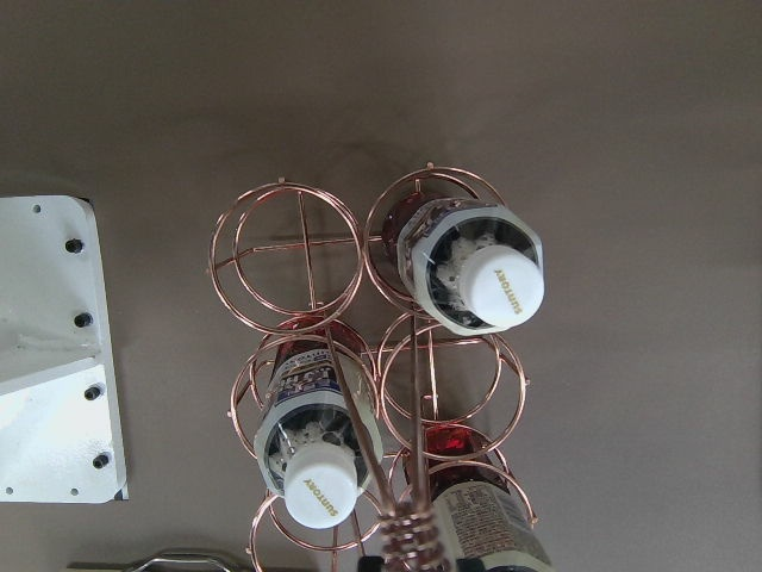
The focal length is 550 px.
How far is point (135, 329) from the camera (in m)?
0.462
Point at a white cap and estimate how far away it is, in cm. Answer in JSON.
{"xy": [322, 491], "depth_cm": 23.7}
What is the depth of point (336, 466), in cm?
23.8
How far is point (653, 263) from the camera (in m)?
0.420
